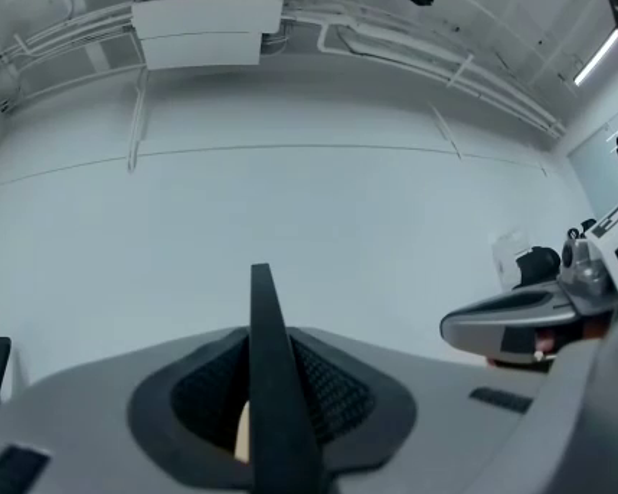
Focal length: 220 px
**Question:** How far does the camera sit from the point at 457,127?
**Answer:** approximately 176.8 cm

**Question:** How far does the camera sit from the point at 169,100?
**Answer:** approximately 107.6 cm

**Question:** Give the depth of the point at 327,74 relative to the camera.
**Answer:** approximately 152.2 cm

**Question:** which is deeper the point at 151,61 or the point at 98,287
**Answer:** the point at 151,61

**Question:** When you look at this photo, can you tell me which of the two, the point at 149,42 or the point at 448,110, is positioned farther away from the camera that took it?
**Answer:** the point at 448,110

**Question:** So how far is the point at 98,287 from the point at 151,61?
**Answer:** approximately 141.7 cm

